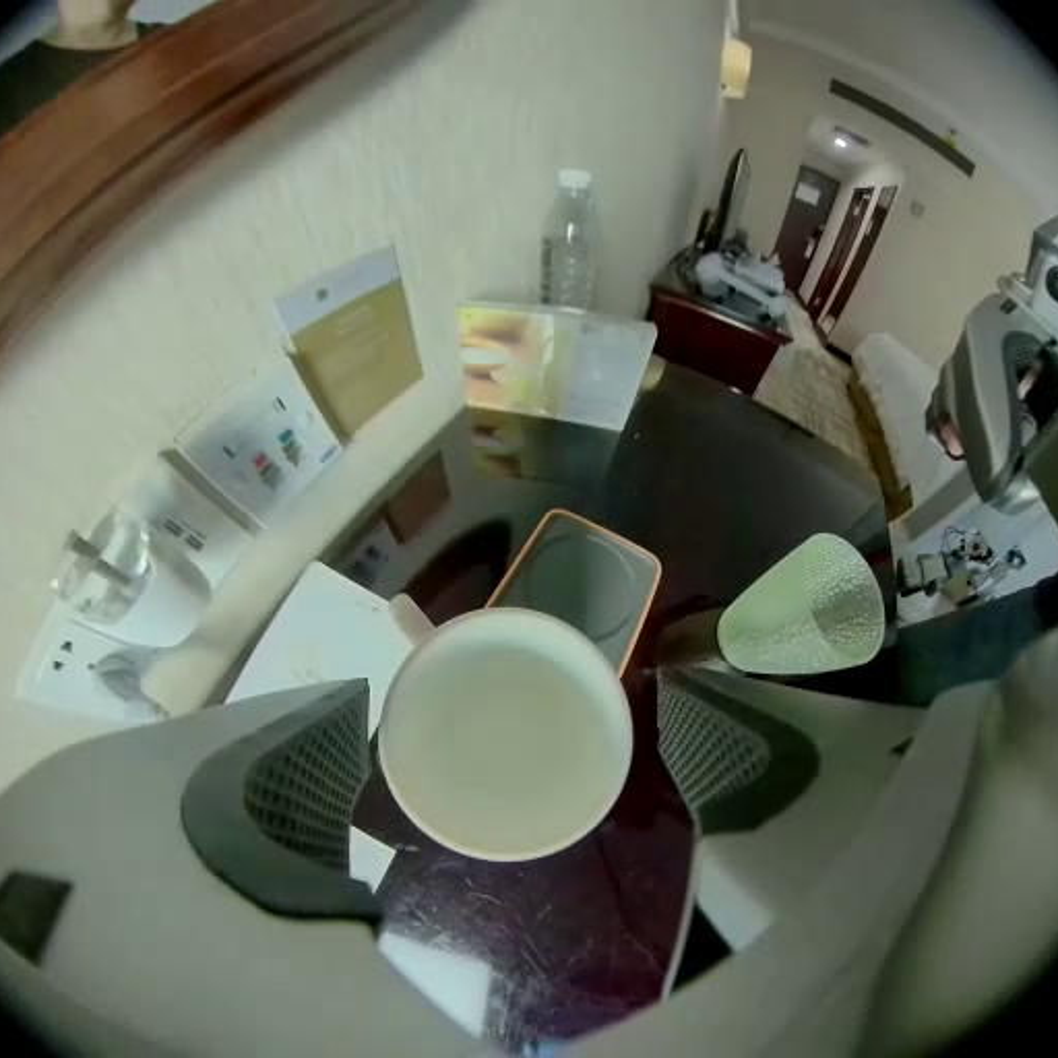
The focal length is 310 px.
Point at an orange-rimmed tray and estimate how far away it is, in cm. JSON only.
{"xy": [585, 569], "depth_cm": 21.6}
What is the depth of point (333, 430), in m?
0.216
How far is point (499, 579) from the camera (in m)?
0.231
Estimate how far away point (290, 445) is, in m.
0.186
